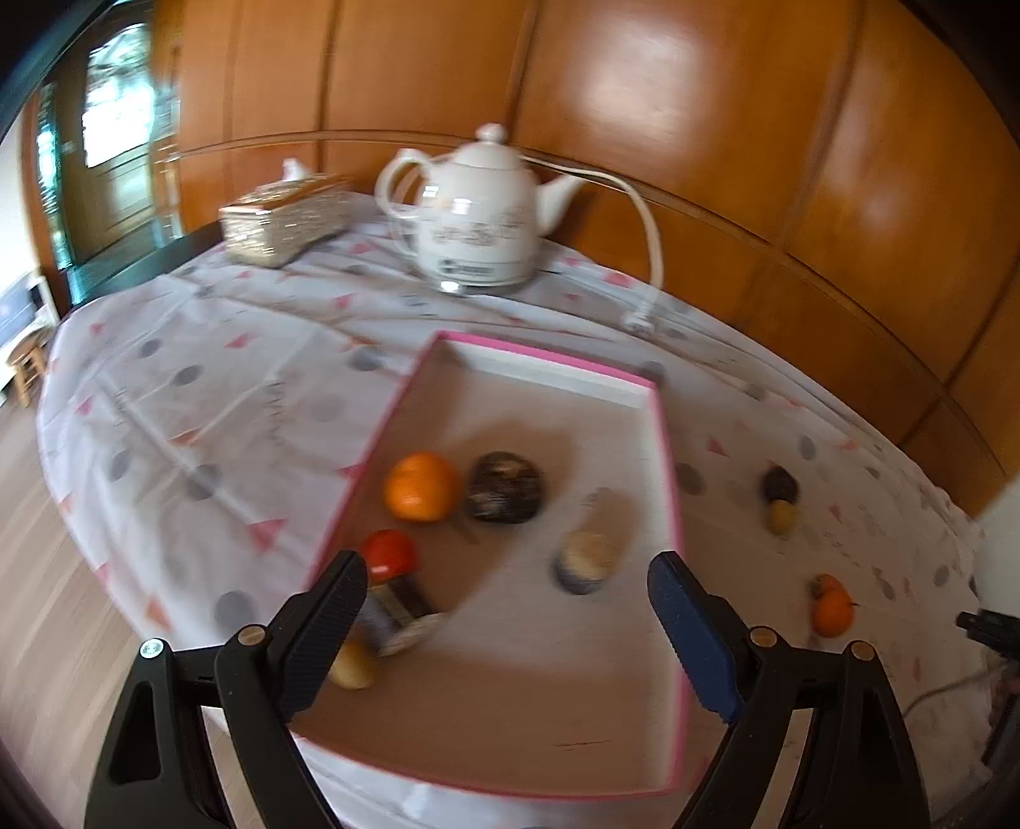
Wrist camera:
Input: After mirroring the image top-to-bottom, which would appear higher, the red fruit at pixel (391, 555) or the teapot?
A) the teapot B) the red fruit
Output: B) the red fruit
Input: If you rotated this photo by 180 degrees, would the red fruit at pixel (391, 555) be the lower of the two, compared with the teapot?
A) yes B) no
Output: B) no
